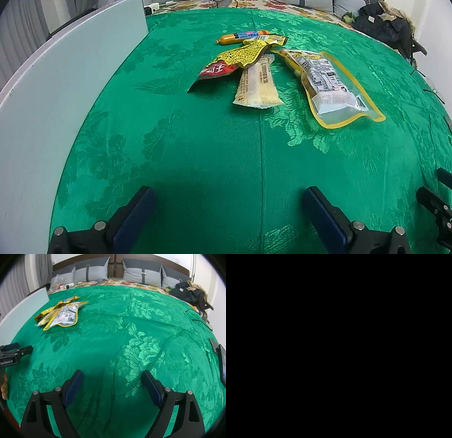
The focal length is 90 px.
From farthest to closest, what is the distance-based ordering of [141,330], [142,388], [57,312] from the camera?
[57,312] > [141,330] > [142,388]

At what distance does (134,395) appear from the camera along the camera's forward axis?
0.098m

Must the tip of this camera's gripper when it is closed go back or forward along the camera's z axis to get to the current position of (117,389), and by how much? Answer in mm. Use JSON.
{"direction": "back", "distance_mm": 25}

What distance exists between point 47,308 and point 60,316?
23.2 centimetres

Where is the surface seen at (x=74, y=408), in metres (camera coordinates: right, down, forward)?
(-0.049, 0.080, 0.086)

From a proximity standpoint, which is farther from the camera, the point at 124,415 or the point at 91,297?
the point at 91,297

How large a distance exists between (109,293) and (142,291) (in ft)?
0.635

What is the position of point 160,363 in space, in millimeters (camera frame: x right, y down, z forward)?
(79, 26, 125)

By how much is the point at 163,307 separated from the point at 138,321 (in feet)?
0.561

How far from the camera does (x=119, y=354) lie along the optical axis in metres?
0.139

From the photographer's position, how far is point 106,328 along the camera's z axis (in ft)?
0.584

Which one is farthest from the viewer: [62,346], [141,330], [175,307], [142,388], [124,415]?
[175,307]

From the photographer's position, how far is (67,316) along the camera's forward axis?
0.182 m

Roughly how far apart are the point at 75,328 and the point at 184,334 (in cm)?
27.5

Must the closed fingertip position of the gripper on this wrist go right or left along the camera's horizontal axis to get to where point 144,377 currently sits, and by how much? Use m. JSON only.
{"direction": "right", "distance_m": 0.042}

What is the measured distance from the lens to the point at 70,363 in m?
0.129

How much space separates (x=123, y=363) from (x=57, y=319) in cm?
18.8

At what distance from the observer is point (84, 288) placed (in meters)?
0.428

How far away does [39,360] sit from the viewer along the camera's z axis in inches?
5.06

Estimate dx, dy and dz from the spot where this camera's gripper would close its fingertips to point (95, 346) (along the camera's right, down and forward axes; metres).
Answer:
(-0.030, -0.039, 0.020)

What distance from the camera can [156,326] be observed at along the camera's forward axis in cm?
18.4

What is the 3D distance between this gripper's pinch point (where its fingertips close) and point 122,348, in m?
0.042

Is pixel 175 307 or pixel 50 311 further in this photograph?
pixel 175 307

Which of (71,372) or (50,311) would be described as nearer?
(71,372)

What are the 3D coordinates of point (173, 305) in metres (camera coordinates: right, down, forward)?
(0.288, -0.197, 0.294)

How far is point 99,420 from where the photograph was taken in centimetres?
7.8

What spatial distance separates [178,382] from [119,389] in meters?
0.098
